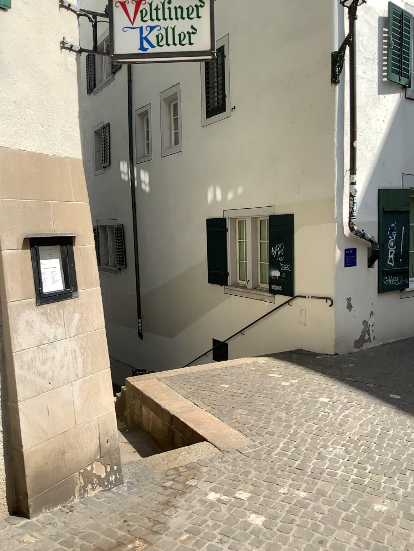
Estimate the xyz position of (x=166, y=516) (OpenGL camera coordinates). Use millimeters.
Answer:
(-264, -1533, -2902)

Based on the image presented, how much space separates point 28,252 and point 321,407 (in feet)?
11.0

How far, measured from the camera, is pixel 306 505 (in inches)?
119

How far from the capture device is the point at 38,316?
287 cm

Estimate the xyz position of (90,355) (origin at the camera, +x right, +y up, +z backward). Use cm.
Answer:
(-82, -57, -322)

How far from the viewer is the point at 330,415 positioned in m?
4.52

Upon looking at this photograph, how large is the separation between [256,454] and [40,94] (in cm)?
315

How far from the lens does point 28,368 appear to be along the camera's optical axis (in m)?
2.79

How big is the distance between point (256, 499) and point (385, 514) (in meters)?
0.82

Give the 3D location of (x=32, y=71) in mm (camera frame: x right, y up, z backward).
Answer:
(-1084, 1255, -2842)

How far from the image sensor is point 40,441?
2867mm

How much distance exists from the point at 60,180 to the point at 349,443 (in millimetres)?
3122

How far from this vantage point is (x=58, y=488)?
9.81ft

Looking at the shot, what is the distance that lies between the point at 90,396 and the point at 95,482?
59cm

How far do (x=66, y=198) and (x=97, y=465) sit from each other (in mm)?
1866

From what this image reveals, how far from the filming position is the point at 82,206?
3.20 m

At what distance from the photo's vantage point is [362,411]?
15.1 feet

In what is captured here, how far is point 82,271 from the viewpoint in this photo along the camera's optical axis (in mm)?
3195
